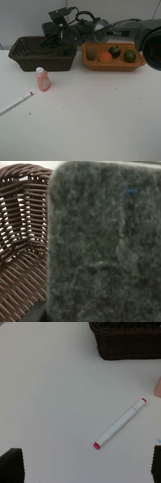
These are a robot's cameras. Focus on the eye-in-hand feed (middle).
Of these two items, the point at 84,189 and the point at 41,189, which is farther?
the point at 41,189

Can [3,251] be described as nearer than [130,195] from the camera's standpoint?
No

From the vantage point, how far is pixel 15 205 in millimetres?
252

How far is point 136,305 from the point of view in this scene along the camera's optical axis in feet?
0.273

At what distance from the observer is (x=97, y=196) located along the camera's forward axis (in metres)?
0.073

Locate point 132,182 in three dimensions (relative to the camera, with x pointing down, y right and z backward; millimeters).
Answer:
(-16, 14, -71)

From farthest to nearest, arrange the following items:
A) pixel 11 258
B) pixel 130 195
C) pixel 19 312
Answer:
pixel 11 258 > pixel 19 312 > pixel 130 195

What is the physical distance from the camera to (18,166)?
240 millimetres

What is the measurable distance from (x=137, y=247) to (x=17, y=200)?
192mm

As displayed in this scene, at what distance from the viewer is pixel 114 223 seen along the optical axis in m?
0.075

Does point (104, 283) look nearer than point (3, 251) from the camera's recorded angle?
Yes

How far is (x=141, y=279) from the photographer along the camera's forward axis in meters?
0.080

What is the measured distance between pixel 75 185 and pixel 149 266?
0.032 meters

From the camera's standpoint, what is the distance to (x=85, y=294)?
0.083m

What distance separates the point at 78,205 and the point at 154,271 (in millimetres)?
30

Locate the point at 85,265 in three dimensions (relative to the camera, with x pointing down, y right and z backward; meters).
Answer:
(0.007, 0.001, -0.080)

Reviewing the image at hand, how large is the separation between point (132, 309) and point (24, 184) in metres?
0.188

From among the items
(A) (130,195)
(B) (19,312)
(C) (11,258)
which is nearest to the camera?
(A) (130,195)

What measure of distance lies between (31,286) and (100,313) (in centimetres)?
18.0

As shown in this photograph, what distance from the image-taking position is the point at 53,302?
3.35 inches

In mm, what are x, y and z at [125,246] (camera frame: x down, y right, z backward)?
(1, 13, -77)

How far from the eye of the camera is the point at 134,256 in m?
0.077
